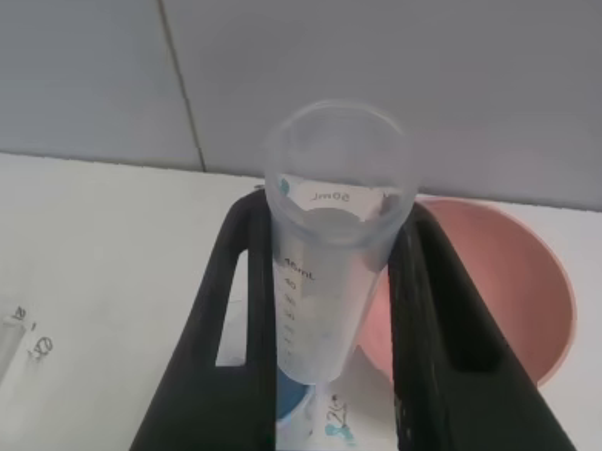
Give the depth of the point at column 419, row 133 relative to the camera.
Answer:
403 millimetres
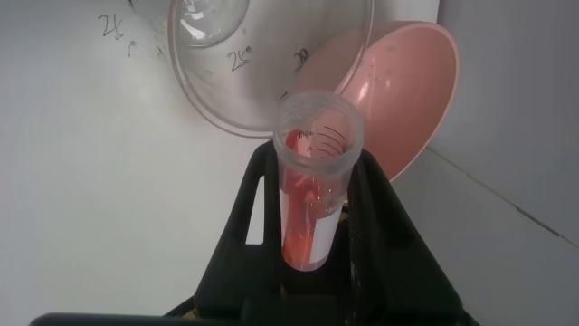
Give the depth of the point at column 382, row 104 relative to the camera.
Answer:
281 millimetres
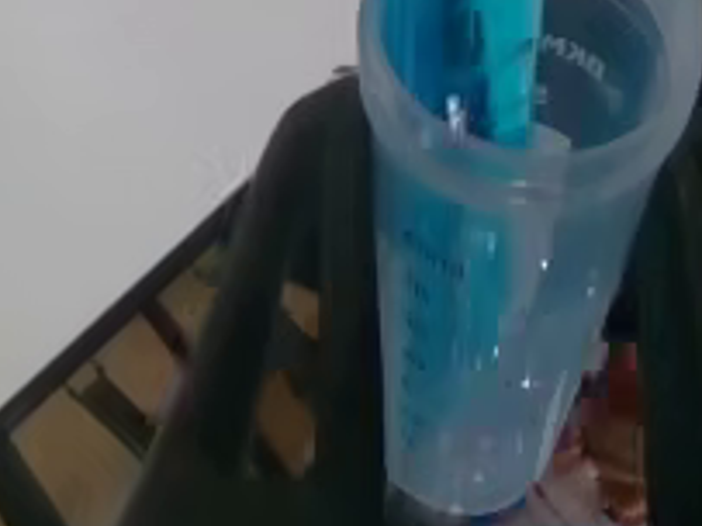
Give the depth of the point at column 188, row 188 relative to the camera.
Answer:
374 millimetres
